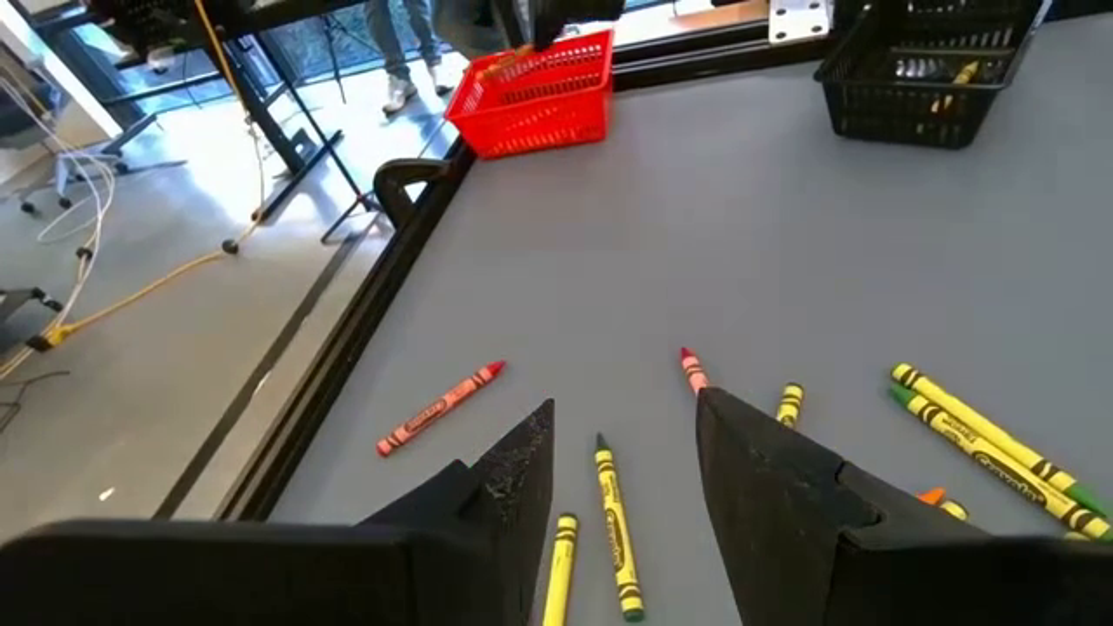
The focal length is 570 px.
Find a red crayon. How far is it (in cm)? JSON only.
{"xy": [473, 383], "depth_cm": 34.4}
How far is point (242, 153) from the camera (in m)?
3.203
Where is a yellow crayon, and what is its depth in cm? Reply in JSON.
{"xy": [604, 452], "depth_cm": 28.5}
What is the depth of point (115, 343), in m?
2.167
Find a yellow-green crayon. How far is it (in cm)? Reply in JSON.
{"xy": [906, 374], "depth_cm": 26.8}
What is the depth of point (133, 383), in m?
1.943
